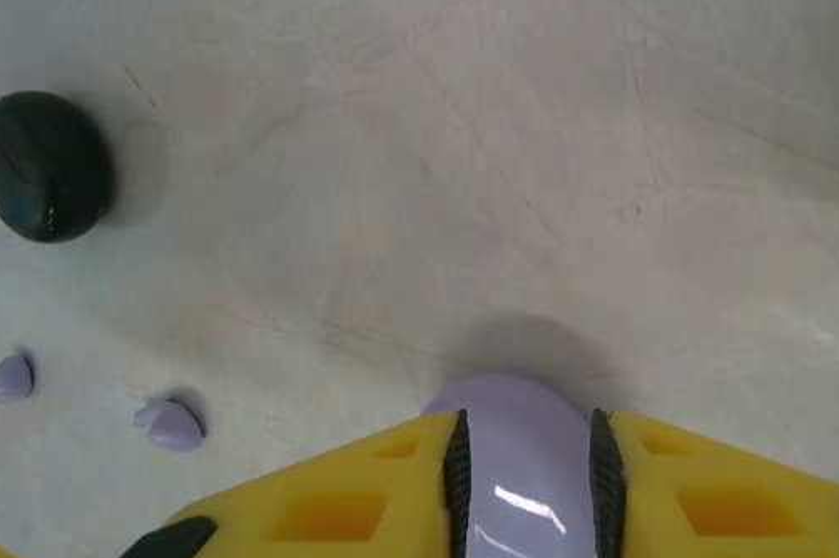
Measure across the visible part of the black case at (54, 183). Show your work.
Actual span ~ 4.6 cm
Opposite edges: (54, 94), (54, 241)
Apparent span = 241 - 94 = 147 px
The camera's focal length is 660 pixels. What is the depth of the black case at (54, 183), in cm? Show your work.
Depth = focal length * actual span / apparent span = 660 * 4.6 / 147 = 20.7 cm
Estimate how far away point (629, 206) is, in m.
0.134
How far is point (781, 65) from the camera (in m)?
0.116
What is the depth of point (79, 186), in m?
0.202
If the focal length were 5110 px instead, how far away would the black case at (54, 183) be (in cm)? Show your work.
Depth = focal length * actual span / apparent span = 5110 * 4.6 / 147 = 159.9 cm
